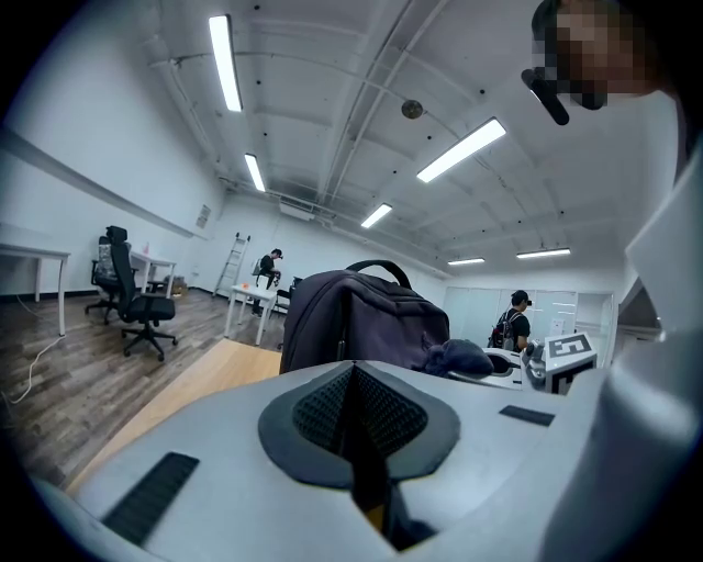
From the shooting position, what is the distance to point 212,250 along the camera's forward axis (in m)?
3.804

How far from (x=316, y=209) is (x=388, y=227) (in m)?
2.221

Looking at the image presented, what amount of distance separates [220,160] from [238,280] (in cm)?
299.8

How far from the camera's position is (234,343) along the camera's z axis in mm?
670

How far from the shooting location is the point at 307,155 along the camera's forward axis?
110.61 inches

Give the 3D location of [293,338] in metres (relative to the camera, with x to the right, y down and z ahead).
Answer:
(-0.069, 0.069, 0.185)

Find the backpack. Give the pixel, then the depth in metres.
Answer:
(364, 318), 0.190 metres

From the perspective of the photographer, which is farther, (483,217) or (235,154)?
(483,217)

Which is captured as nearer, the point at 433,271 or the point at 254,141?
the point at 254,141

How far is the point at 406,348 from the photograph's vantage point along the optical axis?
0.754ft

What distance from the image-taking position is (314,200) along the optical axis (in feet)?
14.325

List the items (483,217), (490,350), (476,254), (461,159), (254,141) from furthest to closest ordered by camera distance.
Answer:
1. (476,254)
2. (483,217)
3. (254,141)
4. (461,159)
5. (490,350)

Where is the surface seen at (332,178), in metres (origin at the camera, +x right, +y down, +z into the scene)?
(-0.470, -2.394, 3.513)

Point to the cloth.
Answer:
(460,356)

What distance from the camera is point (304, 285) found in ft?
0.778

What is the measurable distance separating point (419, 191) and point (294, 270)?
146.73 inches

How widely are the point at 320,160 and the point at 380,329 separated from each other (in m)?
3.769

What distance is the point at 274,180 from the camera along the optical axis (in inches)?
150.13

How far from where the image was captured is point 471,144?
1.177 m
